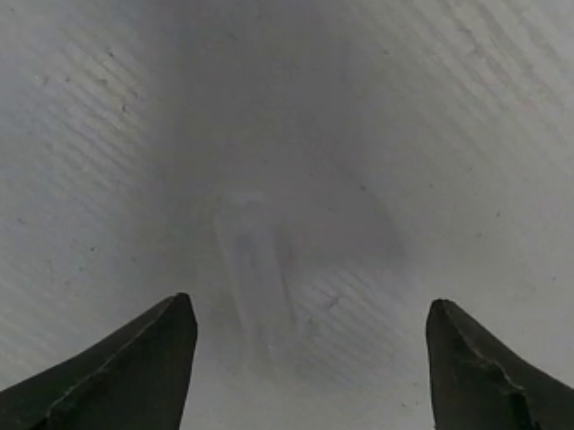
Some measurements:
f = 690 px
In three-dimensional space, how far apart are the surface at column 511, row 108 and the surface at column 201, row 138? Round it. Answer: roughly 0.07m
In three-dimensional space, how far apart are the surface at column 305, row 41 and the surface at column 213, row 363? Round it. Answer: roughly 0.08m
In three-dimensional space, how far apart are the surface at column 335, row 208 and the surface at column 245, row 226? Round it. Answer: roughly 0.02m
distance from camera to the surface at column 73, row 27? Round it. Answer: The surface at column 73, row 27 sits about 0.14m away.
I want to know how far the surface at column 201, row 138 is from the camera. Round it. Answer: About 0.15m from the camera.
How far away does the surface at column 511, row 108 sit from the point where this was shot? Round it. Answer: Maybe 0.15m.
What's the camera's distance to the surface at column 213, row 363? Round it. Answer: Approximately 0.17m.
